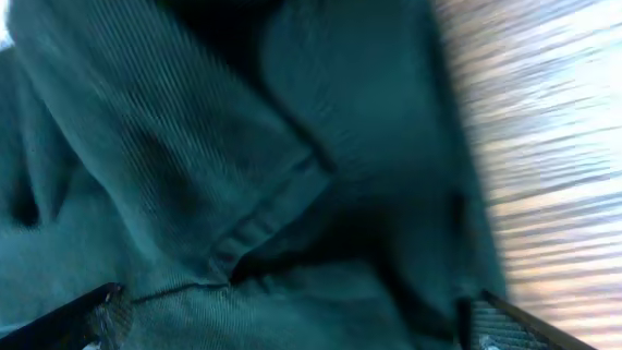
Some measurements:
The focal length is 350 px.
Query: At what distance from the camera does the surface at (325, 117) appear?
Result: Around 8.9 cm.
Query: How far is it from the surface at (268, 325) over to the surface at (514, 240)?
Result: approx 8.4 cm
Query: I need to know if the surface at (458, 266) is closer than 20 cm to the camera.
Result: Yes.
